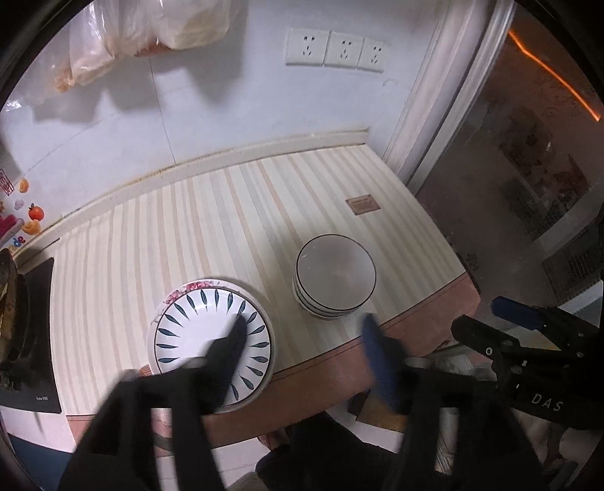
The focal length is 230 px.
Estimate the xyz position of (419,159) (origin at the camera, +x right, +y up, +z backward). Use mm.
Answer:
(328, 275, -553)

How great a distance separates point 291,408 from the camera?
29.9cm

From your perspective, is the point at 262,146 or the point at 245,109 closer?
the point at 245,109

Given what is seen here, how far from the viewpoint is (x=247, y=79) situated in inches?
14.17

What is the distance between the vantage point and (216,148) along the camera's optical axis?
1.598ft

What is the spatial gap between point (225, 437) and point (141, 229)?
0.44 metres

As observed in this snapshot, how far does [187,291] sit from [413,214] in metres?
0.51

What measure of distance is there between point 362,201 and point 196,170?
40.7 cm

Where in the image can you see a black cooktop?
(26, 340)

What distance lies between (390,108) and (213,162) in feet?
1.66

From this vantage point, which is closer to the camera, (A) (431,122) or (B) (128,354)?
(B) (128,354)

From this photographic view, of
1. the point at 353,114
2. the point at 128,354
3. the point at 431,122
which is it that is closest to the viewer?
the point at 128,354

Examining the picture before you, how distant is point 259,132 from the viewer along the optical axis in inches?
19.49

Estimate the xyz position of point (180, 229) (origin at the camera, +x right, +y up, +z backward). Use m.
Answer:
(-0.254, 0.057, -0.428)

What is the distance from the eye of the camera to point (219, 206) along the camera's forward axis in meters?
0.46

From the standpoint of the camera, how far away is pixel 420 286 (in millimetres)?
418

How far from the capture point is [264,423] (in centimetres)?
28.2

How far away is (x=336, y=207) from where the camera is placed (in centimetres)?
49.1
